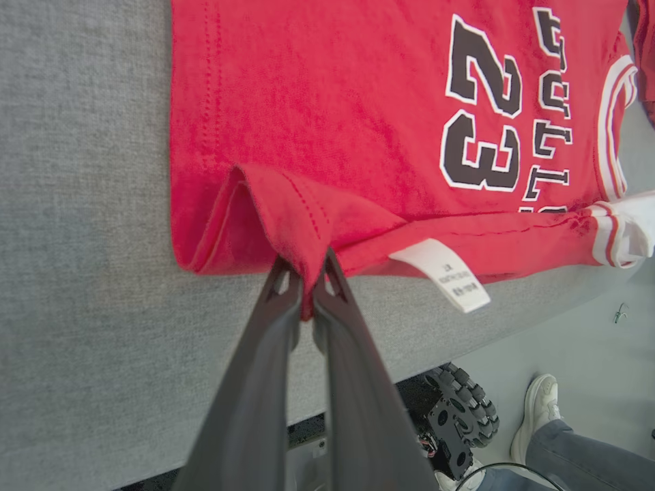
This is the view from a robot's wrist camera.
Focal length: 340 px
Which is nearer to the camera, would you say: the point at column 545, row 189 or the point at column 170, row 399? the point at column 170, row 399
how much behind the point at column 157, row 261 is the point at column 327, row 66 2.5 centimeters
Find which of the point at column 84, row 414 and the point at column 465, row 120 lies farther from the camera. the point at column 465, row 120
